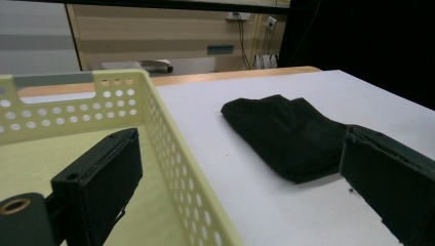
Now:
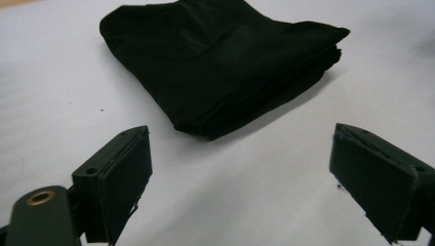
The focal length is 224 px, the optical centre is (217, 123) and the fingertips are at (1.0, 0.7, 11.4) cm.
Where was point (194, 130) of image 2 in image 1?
[289, 176]
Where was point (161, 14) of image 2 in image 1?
[262, 106]
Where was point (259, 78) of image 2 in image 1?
[330, 152]
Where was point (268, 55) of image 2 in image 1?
[333, 140]
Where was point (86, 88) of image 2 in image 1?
[215, 141]
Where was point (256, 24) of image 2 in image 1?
[321, 120]
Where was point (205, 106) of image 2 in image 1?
[301, 161]
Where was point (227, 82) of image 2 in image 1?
[313, 151]
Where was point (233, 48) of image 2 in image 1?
[310, 133]
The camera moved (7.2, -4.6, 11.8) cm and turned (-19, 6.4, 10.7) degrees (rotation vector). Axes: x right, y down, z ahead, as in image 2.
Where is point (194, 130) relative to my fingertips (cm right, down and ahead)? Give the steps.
In image 1: (289, 176)
Lens distortion: small
With the camera's turn undone = (289, 176) rotated by (19, -6.4, -10.7) degrees = (263, 89)
Shift in x = 263 − 194 = 69 px
Pixels from centre = 263 − 217 = 46 px
Depth = (focal length × move right − pixels from centre × move ahead) ÷ shift = (224 × 7.2 − 46 × 11.8) ÷ 69 = (1612.8 − 542.8) ÷ 69 = 1070 ÷ 69 = 15.5 cm
Right of the camera = (x − centre x) × depth ÷ focal length = (194 − 217) × 15.5 ÷ 224 = -1.6 cm
Down from the camera = (y − centre y) × depth ÷ focal length = (130 − 123) × 15.5 ÷ 224 = 0.5 cm
Offset = (right, down, depth) − fingertips = (-1.6, 0.5, 15.5) − (1.0, 0.7, 11.4) = (-2.6, -0.2, 4.1) cm
Between the fingers? no
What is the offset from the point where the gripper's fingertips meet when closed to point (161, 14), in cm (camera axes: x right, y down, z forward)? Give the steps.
In image 1: (262, 106)
Lens distortion: small
With the camera's turn undone = (262, 106) rotated by (19, -6.4, -10.7) degrees = (228, 21)
Shift in x = 228 − 161 = 67 px
Pixels from centre = 228 − 217 = 11 px
Depth = (focal length × move right − pixels from centre × move ahead) ÷ shift = (224 × 7.2 − 11 × 11.8) ÷ 67 = (1612.8 − 129.8) ÷ 67 = 1483 ÷ 67 = 22.1 cm
Right of the camera = (x − centre x) × depth ÷ focal length = (161 − 217) × 22.1 ÷ 224 = -5.5 cm
Down from the camera = (y − centre y) × depth ÷ focal length = (14 − 123) × 22.1 ÷ 224 = -10.8 cm
Offset = (right, down, depth) − fingertips = (-5.5, -10.8, 22.1) − (1.0, 0.7, 11.4) = (-6.5, -11.5, 10.7) cm
Between the fingers? no
